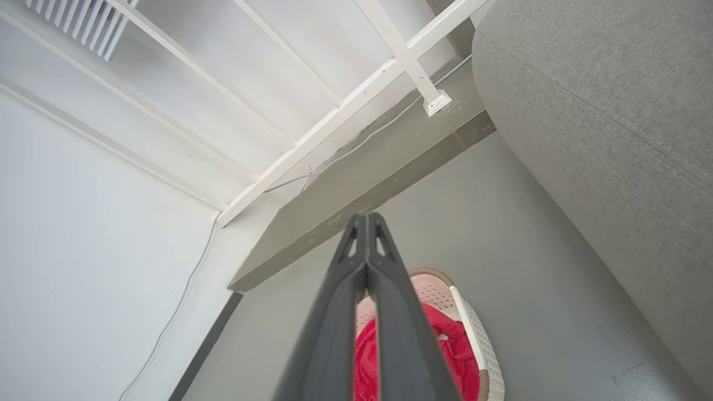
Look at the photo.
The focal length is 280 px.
The depth at the surface at (167, 166) is 87.8 centimetres.
Measured from the camera, the surface at (194, 375) is 102.4 centimetres away.
Between the surface at (500, 190) and the surface at (305, 161), the one that lies farther from the camera is the surface at (305, 161).
Out of the surface at (518, 117) and the surface at (445, 230), closest to the camera is the surface at (518, 117).
